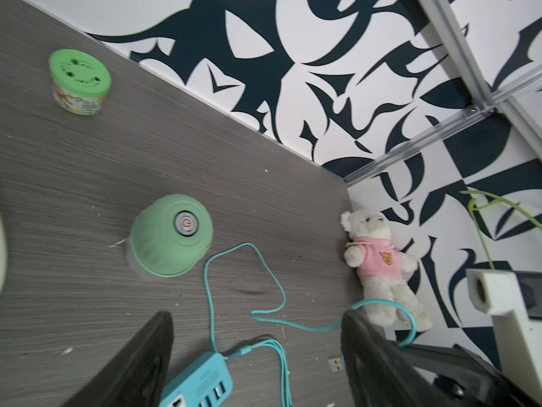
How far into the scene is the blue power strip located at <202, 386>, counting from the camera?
Roughly 28.0 cm.
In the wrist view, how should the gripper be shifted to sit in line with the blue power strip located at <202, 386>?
6.2 cm left / 23.5 cm down.
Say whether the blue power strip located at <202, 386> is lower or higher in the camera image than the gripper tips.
Lower.
